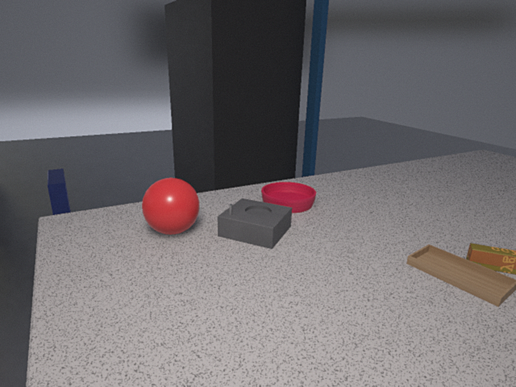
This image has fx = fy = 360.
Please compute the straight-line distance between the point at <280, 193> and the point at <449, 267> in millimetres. 269
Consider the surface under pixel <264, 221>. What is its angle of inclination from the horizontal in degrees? 1
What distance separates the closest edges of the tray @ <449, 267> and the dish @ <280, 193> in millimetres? 165
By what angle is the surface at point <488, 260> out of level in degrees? 90
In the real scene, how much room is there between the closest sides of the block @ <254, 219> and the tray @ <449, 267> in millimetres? 146
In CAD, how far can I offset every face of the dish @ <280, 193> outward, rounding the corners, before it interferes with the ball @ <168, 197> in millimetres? 110
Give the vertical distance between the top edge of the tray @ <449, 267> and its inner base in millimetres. 8
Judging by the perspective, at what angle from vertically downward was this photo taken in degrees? 69
